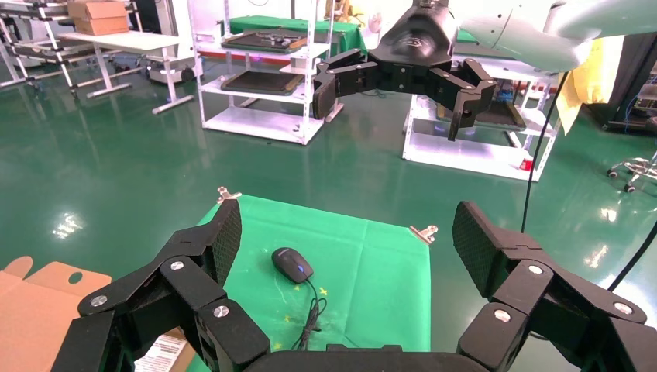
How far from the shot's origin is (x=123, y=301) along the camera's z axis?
9.1 cm

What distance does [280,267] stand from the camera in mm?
705

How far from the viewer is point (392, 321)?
2.051ft

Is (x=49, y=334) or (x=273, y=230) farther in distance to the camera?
(x=273, y=230)

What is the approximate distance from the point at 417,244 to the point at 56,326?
734 mm

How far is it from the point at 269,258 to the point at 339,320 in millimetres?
213

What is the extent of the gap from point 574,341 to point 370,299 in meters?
0.59

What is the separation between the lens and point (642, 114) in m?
3.02

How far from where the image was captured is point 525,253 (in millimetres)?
116

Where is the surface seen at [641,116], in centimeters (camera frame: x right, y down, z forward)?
(281.5, -66.1, 301.0)

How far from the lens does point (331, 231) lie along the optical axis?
2.706ft

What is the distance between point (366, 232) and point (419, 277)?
171 mm

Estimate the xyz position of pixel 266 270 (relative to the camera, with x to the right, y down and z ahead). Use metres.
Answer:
(-0.131, 0.171, 0.711)

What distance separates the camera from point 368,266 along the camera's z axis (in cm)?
73.3

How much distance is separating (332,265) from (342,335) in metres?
0.17

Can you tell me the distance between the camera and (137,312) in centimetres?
9.4

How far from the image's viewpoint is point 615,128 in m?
2.98

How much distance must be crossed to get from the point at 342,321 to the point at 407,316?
126 millimetres

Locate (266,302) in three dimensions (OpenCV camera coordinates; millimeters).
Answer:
(-121, 216, 645)
